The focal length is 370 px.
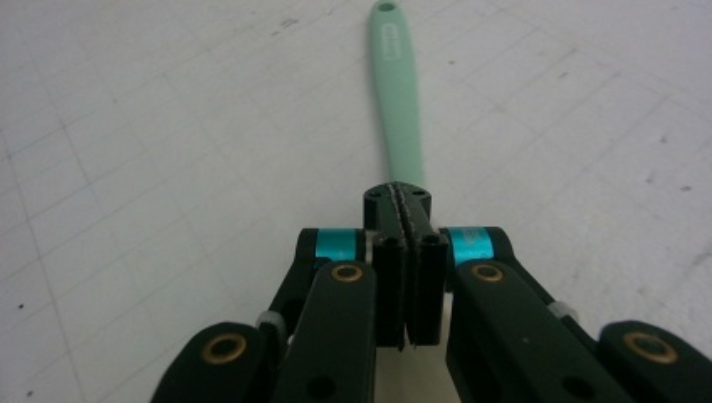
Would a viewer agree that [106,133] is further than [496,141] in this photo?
Yes

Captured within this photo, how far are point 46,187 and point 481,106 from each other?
17.4 centimetres

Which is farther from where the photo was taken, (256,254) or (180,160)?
(180,160)

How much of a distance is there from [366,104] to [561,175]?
0.077m

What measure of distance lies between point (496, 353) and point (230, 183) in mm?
109

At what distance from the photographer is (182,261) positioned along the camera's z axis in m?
0.122

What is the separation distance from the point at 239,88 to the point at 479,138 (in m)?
0.104

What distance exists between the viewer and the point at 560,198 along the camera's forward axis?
4.75 inches

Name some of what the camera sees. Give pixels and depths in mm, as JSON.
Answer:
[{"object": "mint-green utensil", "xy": [393, 93], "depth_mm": 150}]

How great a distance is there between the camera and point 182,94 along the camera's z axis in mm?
162

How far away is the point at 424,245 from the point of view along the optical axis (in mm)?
74

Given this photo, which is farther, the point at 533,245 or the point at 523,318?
the point at 533,245

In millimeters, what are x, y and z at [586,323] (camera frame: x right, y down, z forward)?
(64, 34, 101)

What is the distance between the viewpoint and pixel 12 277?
12.5 centimetres

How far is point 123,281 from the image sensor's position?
0.120 metres

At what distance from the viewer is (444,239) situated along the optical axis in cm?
7.6

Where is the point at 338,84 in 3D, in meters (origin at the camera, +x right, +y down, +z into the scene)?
(-0.008, -0.050, 0.156)

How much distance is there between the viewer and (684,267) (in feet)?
0.348
